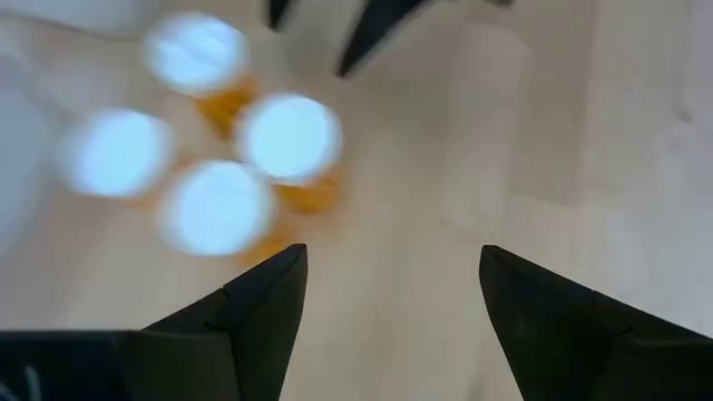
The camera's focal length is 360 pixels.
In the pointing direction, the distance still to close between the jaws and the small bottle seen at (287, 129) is 8.0 cm.
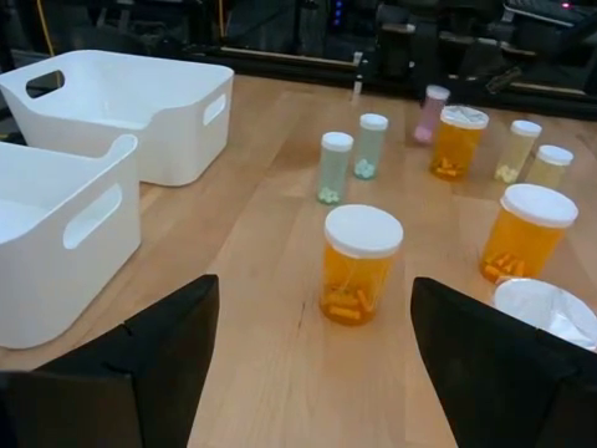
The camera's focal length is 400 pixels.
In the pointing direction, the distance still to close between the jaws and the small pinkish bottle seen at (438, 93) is 39.8 cm.
